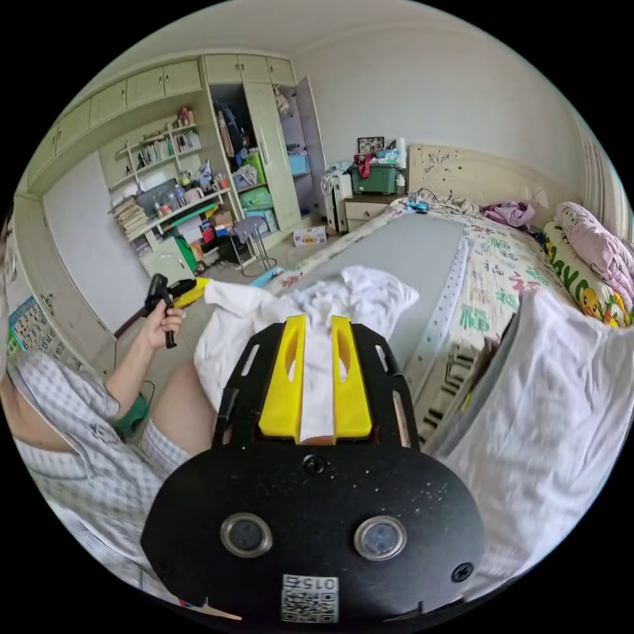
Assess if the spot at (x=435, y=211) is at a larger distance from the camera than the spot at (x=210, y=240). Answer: nope
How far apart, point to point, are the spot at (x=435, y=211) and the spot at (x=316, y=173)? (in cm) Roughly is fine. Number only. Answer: 171
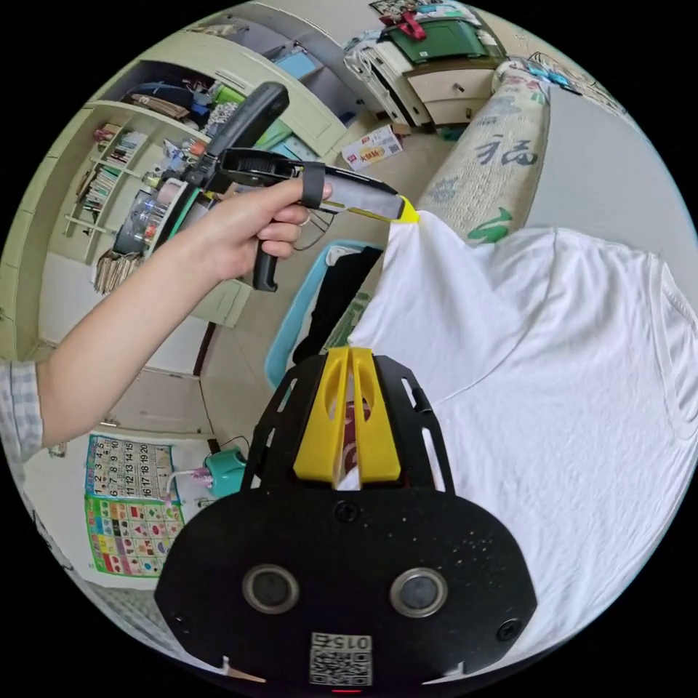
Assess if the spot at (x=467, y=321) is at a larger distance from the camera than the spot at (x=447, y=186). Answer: nope
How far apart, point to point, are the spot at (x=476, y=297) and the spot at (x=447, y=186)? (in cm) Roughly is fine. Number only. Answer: 18
